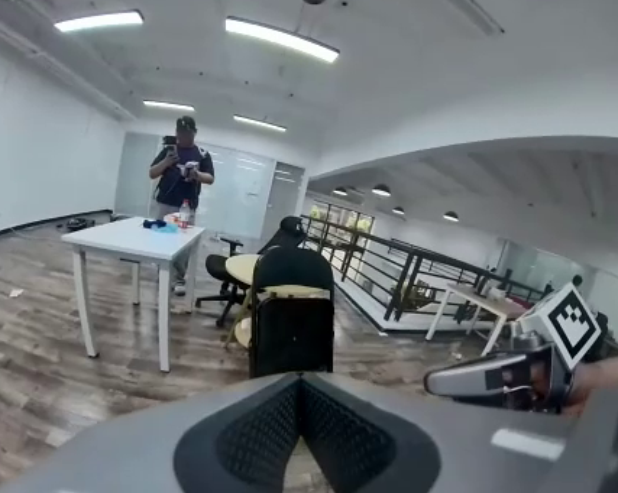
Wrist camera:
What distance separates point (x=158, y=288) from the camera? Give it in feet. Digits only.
6.4
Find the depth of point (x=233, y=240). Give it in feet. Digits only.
6.8
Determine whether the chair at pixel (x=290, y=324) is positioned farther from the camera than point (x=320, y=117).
No.
